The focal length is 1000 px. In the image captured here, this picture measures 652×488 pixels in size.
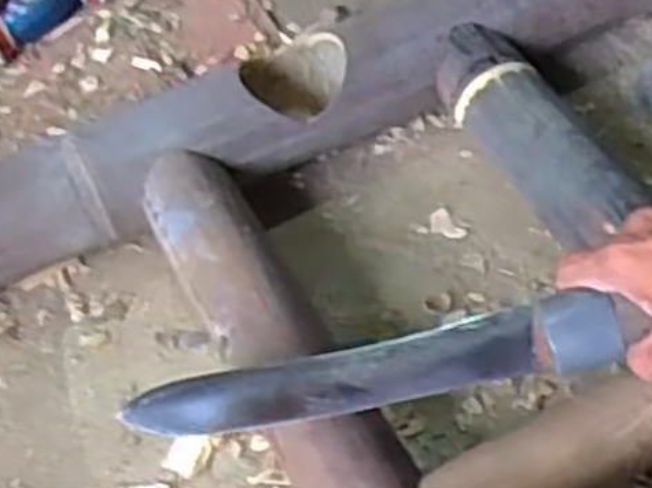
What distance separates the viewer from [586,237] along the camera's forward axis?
584 millimetres

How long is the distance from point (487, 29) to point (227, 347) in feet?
0.961

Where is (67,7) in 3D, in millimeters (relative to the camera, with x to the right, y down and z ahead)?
(-204, -188, 816)

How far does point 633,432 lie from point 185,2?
517mm

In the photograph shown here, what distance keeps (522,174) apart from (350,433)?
0.685 ft

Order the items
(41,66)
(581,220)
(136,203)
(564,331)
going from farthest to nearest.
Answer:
(41,66) → (136,203) → (581,220) → (564,331)

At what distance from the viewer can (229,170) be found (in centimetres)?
65.8

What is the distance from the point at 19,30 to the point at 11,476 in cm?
36.2

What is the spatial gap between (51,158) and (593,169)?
0.334 metres

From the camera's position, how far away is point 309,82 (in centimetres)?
72.6

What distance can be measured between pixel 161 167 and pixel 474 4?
0.793 ft

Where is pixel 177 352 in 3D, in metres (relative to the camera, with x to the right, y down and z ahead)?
(-0.094, 0.070, 0.641)

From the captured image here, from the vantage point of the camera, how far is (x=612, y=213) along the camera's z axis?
0.581 m

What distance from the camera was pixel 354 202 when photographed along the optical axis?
695mm

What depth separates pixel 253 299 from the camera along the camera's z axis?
0.576 metres

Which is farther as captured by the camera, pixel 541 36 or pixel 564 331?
pixel 541 36

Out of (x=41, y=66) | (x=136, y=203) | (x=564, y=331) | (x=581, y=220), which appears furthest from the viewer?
(x=41, y=66)

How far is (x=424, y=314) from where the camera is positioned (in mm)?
637

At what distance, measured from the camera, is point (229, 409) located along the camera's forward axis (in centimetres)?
50.3

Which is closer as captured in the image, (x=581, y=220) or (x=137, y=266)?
(x=581, y=220)

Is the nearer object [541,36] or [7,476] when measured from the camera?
[7,476]

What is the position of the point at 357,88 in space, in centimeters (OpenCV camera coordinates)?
(2.2, -10.5, 67.6)

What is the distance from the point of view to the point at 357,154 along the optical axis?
720mm
